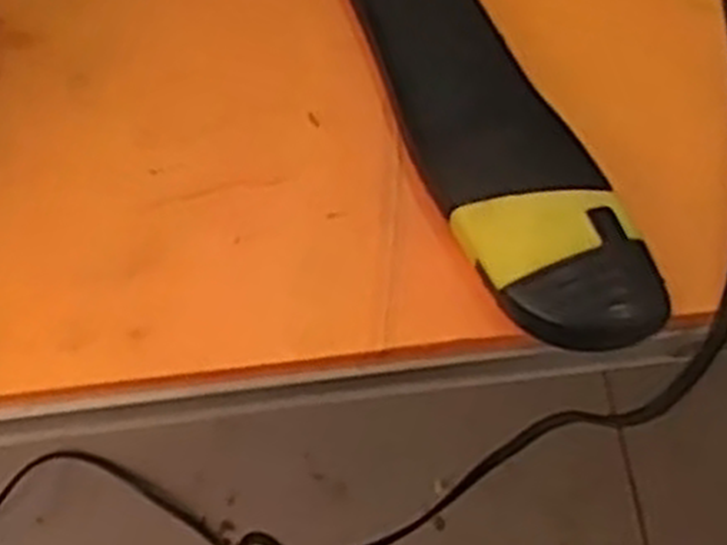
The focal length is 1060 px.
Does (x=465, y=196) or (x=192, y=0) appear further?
(x=192, y=0)

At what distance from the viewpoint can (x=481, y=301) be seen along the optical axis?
27.1cm

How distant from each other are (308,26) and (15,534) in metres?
0.57

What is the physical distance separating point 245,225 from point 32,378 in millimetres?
66

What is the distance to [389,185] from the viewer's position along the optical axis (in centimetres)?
28.2

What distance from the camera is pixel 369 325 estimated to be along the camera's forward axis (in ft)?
0.88

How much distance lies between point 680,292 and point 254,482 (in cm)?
55.7

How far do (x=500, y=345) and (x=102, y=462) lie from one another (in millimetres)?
578

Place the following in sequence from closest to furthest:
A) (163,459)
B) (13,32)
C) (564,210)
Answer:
(564,210), (13,32), (163,459)

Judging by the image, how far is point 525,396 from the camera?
31.87 inches

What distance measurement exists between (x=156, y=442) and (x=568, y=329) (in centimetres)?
58.5

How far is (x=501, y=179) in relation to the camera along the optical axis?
0.867 feet

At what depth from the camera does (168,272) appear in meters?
0.27

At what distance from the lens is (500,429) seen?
2.588 ft

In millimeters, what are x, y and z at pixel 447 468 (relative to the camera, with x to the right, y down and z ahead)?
(60, 142, 790)

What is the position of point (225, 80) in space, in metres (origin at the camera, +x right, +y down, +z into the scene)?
(-0.039, -0.054, 0.296)

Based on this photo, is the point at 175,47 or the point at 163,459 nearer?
the point at 175,47

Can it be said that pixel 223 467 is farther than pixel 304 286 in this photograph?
Yes

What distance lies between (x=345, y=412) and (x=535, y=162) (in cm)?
55.8

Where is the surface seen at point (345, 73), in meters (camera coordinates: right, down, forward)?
(-0.005, -0.055, 0.294)

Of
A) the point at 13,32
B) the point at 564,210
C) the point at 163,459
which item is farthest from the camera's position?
the point at 163,459

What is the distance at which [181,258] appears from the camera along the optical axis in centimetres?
27.3

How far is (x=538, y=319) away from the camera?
258mm
